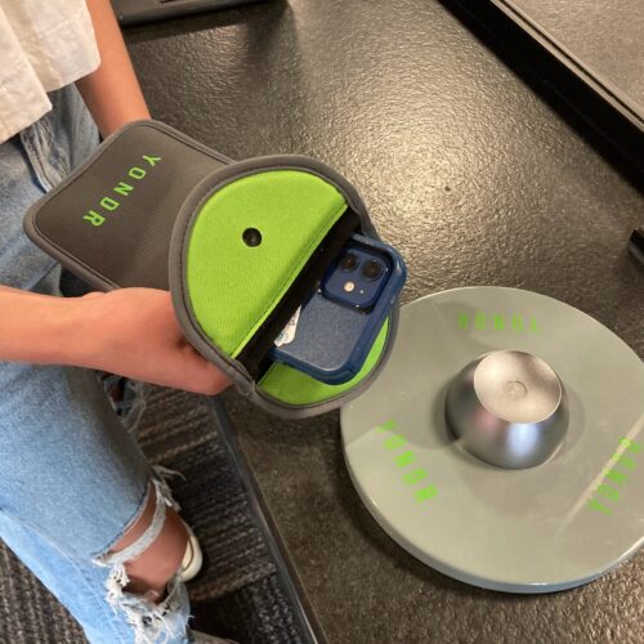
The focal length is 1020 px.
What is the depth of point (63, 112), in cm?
66.9
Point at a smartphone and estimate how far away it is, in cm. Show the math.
Pixel: (343, 313)
Endpoints: (303, 371), (389, 246)
Size in the image = √((389 - 303)² + (371 - 246)²) = 152 px
Physical size ≈ 7.6 cm
Distance from the camera = focal length × physical size / size in the image = 1020 × 7.6 / 152 = 51.0 cm
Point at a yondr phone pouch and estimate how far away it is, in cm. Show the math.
Pixel: (213, 247)
Endpoints: (76, 170), (388, 350)
Size in the image = √((388 - 76)² + (350 - 170)²) = 360 px
Physical size ≈ 18.4 cm
Distance from the camera = focal length × physical size / size in the image = 1020 × 18.4 / 360 = 52.1 cm
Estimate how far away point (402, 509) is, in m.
0.618
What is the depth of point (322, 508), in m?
0.652
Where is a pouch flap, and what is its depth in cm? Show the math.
Pixel: (255, 251)
Endpoints: (201, 336), (307, 169)
Size in the image = √((307 - 201)² + (336 - 169)²) = 198 px
Physical size ≈ 9.7 cm
Distance from the camera = focal length × physical size / size in the image = 1020 × 9.7 / 198 = 50.0 cm
